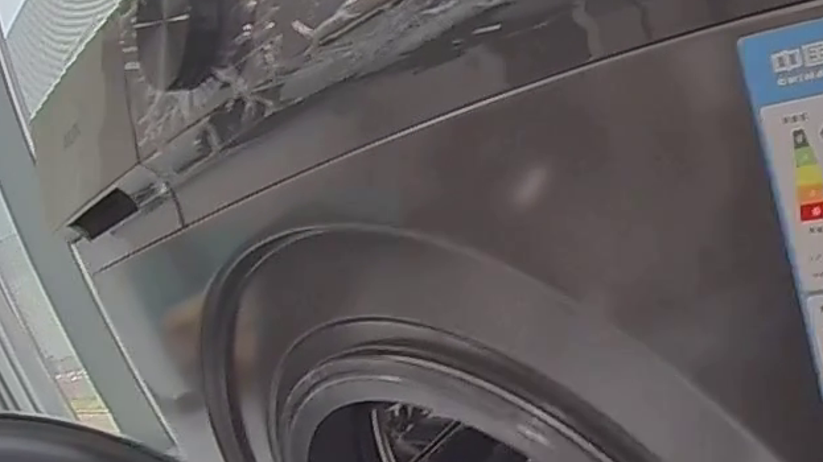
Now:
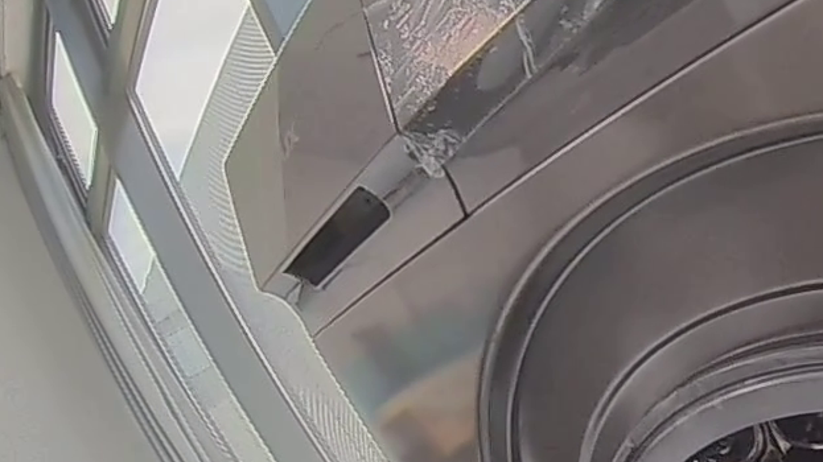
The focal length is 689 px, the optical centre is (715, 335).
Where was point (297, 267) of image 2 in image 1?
[78, 225]
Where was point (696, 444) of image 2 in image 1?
[332, 406]
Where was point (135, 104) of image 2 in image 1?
out of view
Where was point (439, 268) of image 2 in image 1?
[176, 252]
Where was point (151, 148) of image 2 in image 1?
out of view
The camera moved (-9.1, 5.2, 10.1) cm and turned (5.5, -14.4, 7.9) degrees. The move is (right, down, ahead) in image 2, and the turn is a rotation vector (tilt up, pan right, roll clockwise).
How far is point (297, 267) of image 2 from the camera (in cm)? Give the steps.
Same point in image 1: (78, 225)
Lens distortion: too large to triangulate
Depth by eye ≈ 34.0 cm
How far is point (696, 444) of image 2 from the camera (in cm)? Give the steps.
Same point in image 1: (332, 406)
Lens distortion: too large to triangulate
Depth by eye ≈ 25.8 cm
